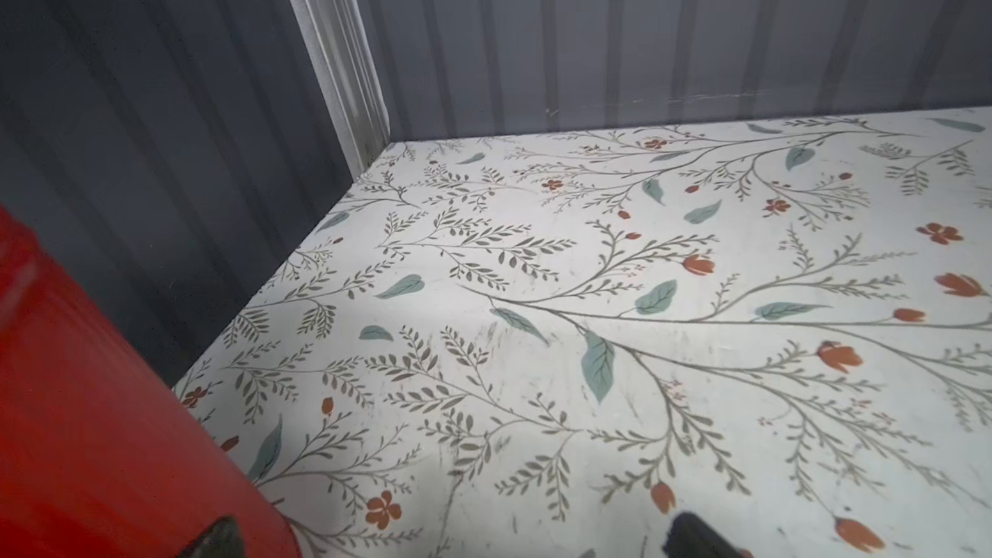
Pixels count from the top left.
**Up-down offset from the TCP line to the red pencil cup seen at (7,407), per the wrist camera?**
up by 37 mm

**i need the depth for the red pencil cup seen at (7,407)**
76 mm

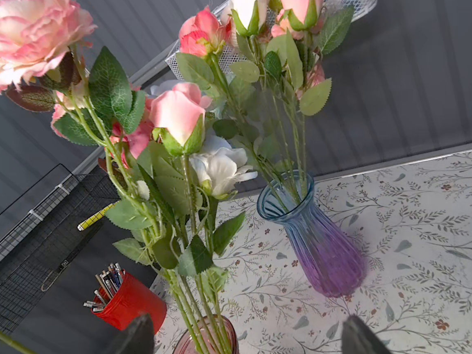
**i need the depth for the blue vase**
441 mm

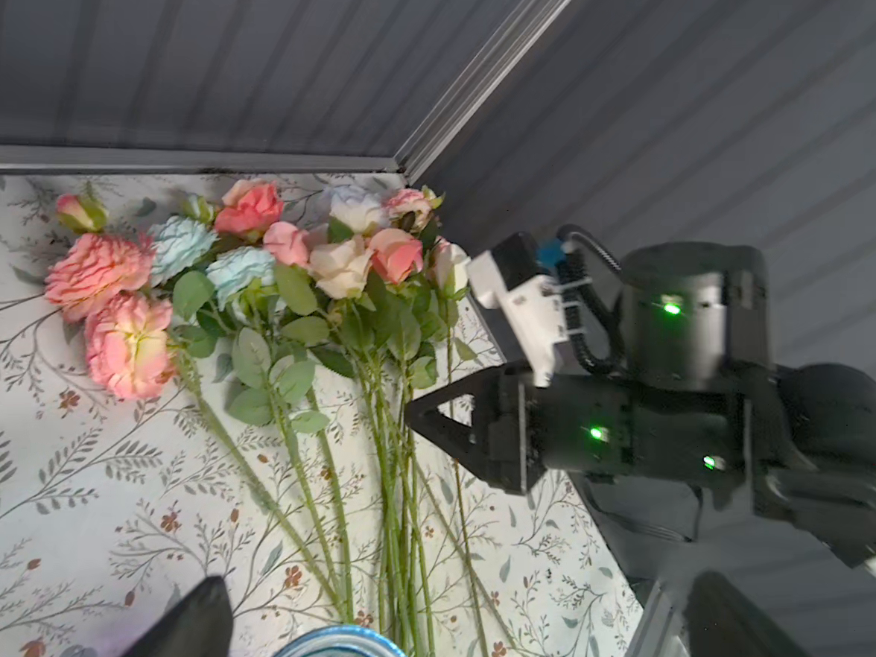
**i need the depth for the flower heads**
460 mm

